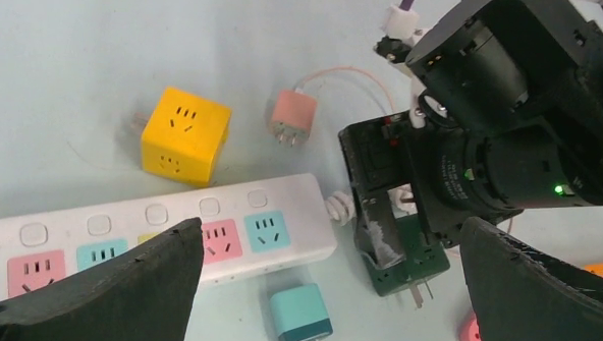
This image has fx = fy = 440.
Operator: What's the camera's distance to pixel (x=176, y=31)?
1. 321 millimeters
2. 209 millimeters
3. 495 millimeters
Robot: 3
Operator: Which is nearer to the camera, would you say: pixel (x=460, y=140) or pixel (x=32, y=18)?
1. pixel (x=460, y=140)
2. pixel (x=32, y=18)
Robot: 1
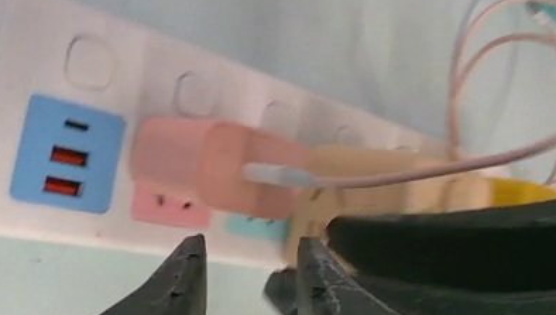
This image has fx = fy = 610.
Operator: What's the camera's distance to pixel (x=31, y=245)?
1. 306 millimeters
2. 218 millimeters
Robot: 2
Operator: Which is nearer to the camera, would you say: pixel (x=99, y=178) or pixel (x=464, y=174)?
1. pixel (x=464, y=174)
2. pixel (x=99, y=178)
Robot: 2
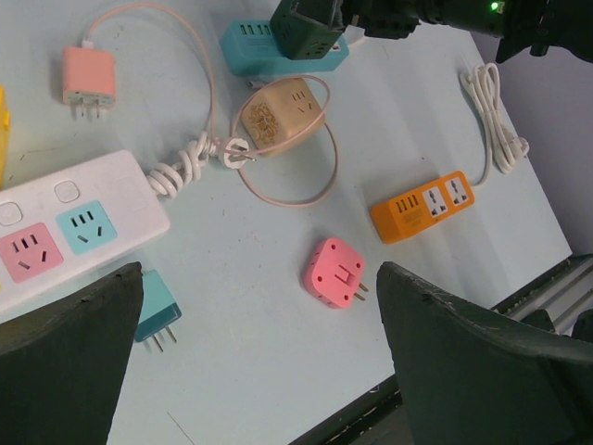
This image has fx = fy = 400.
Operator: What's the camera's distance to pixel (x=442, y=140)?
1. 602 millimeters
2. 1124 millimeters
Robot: 1
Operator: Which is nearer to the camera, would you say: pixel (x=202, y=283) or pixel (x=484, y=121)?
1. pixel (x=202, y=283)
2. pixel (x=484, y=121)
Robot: 1
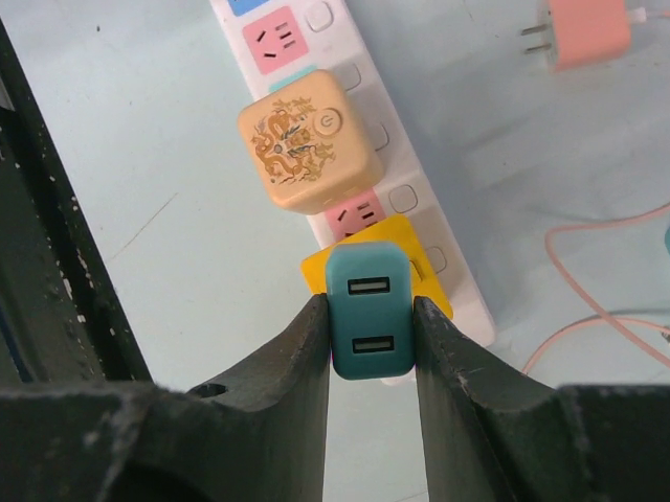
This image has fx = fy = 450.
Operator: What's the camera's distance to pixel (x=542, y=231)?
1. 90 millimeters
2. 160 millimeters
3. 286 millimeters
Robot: 3
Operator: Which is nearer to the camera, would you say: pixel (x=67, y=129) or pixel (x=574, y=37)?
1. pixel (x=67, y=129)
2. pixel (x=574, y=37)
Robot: 2
